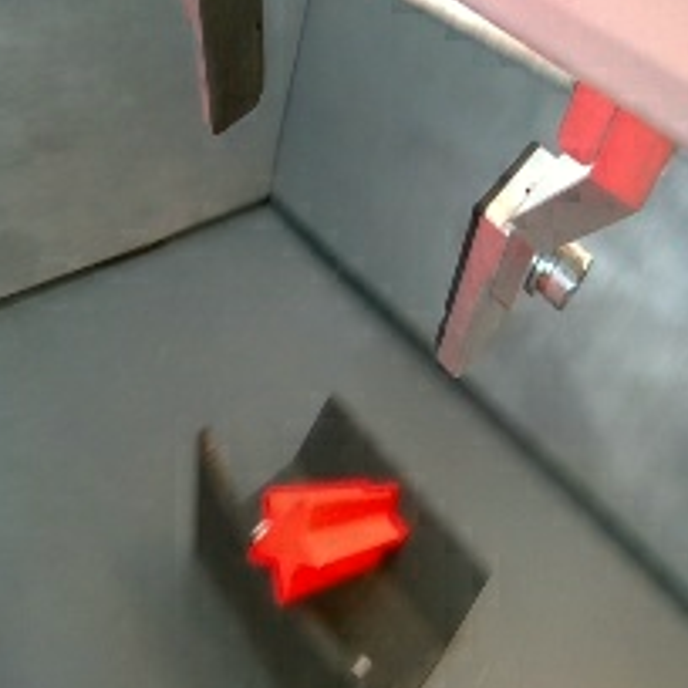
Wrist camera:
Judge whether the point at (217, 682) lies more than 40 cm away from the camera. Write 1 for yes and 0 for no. 0
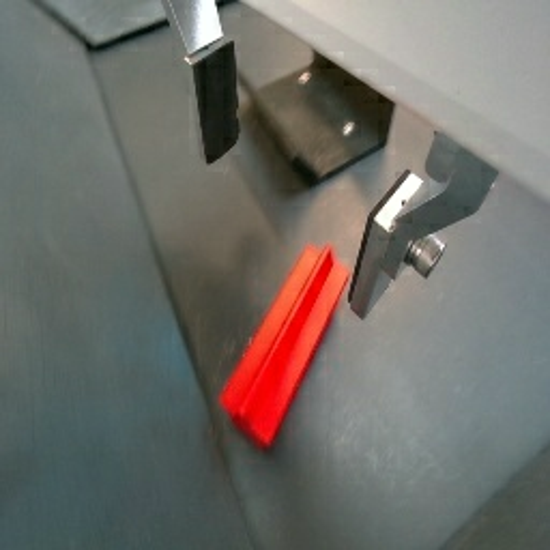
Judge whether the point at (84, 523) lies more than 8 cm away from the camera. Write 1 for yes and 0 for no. 1
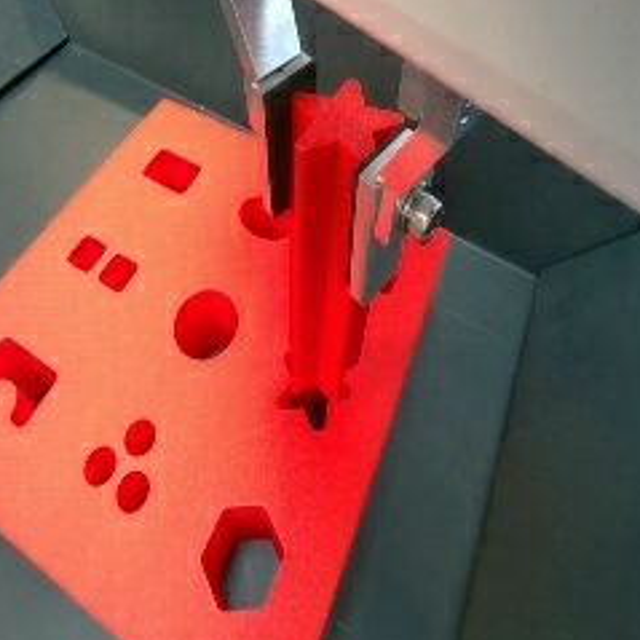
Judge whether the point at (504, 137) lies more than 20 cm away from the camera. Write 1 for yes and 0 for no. 1
